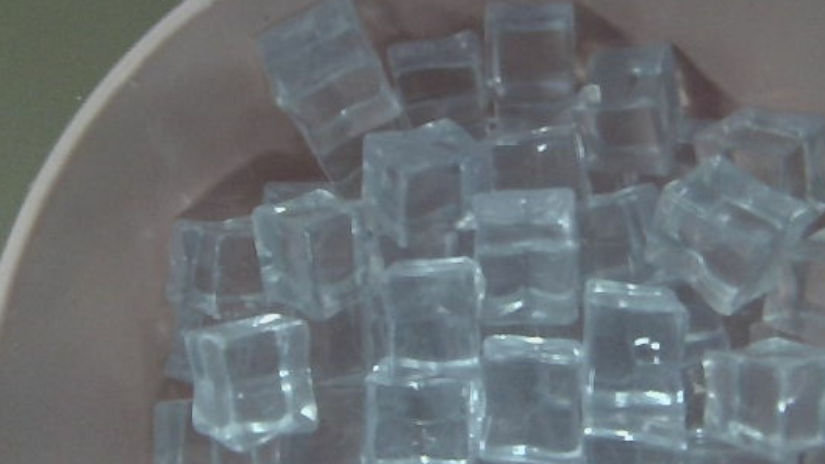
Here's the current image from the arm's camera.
The distance from the camera to the ice at column 253, row 397 is six inches.
The ice at column 253, row 397 has a width of one inch.
